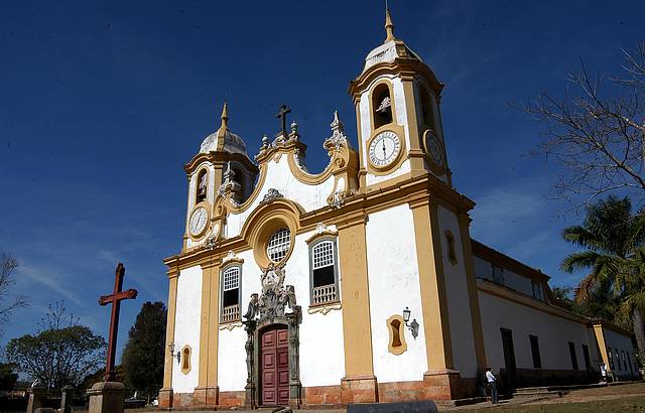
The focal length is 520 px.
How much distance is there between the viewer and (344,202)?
18547 mm

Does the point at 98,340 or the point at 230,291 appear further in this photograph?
the point at 98,340

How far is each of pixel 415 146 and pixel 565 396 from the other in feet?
29.7

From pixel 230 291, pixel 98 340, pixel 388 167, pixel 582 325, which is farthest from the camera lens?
pixel 98 340

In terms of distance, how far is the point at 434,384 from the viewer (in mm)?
14805

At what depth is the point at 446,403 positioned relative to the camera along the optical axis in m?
14.4

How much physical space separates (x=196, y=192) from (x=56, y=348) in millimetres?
26780

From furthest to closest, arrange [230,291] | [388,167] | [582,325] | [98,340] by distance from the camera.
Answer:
[98,340]
[582,325]
[230,291]
[388,167]

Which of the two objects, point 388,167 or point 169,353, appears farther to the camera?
point 169,353

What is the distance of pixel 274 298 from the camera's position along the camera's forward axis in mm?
19828

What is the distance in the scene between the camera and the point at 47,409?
13.1 meters

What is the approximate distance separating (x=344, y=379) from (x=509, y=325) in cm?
735

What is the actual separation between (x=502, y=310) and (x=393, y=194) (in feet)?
22.0

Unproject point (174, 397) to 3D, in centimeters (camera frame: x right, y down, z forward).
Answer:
(-632, 817, 2223)

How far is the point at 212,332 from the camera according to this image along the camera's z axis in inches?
850

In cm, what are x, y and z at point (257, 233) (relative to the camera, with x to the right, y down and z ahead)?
(-268, 110, 2139)

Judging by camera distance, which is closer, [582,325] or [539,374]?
[539,374]

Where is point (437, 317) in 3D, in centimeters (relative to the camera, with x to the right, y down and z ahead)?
(341, 329, 1536)

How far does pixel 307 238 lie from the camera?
19625 mm

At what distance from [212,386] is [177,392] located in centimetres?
240

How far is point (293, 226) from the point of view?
2034cm

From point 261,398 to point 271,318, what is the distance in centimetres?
297

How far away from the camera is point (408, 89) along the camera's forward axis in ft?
62.5
